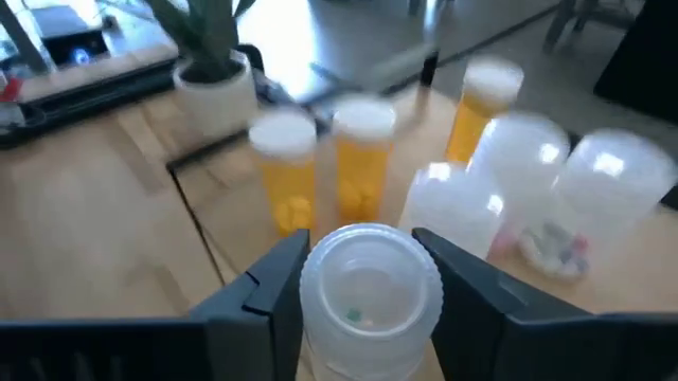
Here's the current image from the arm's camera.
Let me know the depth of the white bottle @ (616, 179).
122 millimeters.
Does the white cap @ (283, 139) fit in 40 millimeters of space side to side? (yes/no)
Yes.
